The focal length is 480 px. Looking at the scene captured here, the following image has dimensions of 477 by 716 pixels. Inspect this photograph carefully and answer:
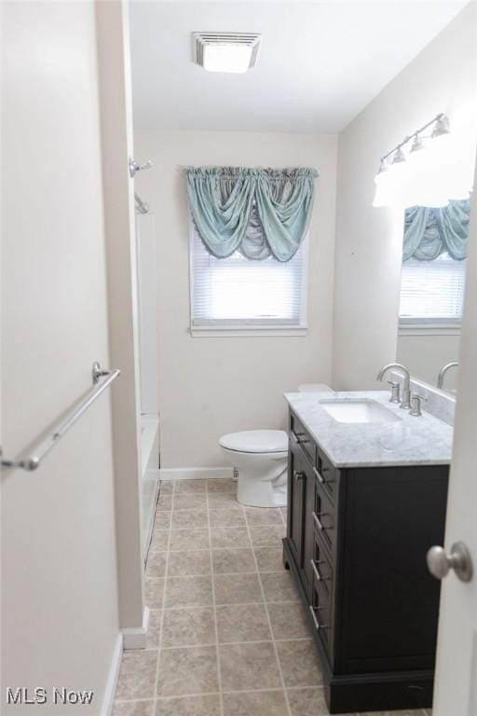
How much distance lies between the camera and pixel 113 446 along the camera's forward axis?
5.77 feet

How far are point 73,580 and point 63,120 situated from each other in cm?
111

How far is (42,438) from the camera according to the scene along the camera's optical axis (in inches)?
34.0

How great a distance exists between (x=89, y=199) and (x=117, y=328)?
46 cm

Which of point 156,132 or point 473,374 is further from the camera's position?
point 156,132

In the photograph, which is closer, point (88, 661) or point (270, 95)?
point (88, 661)

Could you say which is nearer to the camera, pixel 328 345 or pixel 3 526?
pixel 3 526

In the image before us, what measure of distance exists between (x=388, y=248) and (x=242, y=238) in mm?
1145

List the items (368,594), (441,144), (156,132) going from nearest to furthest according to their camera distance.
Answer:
(368,594)
(441,144)
(156,132)

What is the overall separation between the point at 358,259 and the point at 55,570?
8.24 ft

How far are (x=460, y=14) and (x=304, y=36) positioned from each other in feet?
2.02

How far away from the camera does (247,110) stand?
9.54ft

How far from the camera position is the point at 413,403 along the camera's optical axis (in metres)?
2.11

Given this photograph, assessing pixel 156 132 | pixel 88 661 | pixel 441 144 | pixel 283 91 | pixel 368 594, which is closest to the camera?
pixel 88 661

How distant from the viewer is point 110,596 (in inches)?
66.6

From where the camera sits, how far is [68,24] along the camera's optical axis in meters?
1.17

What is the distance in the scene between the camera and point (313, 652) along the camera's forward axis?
188 cm

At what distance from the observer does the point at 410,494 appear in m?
1.55

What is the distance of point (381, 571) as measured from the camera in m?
1.57

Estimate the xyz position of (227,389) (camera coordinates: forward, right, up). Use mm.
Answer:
(3559, -80, -233)

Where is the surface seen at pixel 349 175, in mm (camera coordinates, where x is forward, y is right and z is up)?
(3125, 731, 1196)

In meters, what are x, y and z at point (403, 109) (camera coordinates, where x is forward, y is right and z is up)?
(2.31, 0.80, 1.20)

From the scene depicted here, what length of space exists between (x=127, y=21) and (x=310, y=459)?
1.72 metres
